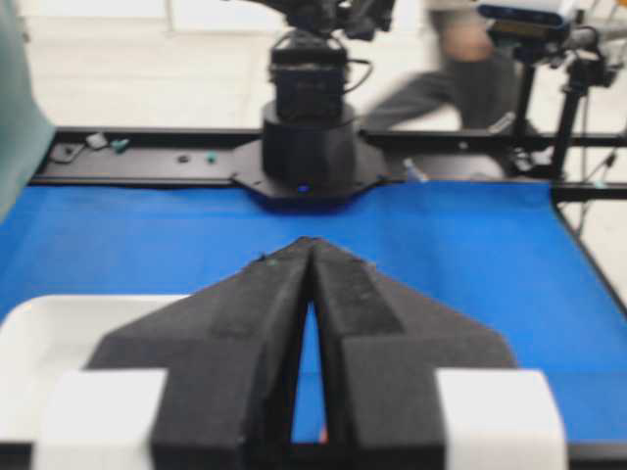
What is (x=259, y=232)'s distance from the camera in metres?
0.704

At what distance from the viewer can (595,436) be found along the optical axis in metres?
0.086

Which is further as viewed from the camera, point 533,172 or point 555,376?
point 533,172

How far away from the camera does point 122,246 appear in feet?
2.242

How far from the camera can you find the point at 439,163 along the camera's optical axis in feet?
2.834

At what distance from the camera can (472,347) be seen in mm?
66

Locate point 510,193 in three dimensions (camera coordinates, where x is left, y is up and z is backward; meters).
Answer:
(-0.264, 0.048, -0.788)

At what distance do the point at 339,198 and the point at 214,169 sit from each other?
0.624 ft

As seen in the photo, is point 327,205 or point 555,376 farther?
point 327,205

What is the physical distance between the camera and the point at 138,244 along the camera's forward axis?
27.05 inches

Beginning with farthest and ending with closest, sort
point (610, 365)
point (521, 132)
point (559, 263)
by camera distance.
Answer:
point (521, 132), point (559, 263), point (610, 365)

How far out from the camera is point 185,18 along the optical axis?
4093mm

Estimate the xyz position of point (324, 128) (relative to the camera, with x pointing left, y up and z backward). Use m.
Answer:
(-0.026, 0.118, -0.722)

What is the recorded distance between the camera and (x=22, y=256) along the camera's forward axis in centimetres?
66.5

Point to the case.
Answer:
(40, 333)

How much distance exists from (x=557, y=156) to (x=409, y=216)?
23.9 cm

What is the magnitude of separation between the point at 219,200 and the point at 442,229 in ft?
0.885
